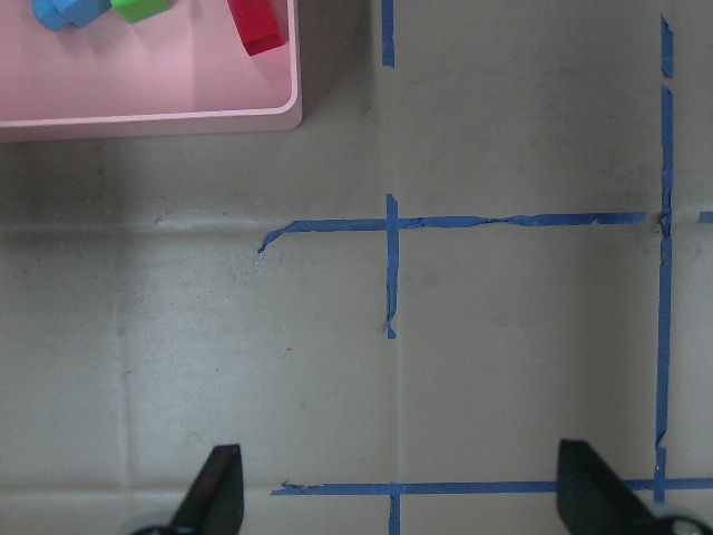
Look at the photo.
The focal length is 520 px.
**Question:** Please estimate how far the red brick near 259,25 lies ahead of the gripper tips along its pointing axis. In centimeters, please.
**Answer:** Approx. 27.9 cm.

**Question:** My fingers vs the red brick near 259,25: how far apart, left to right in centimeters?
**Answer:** 9.2 cm left.

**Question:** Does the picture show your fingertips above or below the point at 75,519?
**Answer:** Above.

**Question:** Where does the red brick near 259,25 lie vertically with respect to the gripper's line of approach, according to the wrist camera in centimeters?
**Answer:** 22.2 cm up.

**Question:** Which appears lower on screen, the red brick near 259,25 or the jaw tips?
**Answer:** The jaw tips.

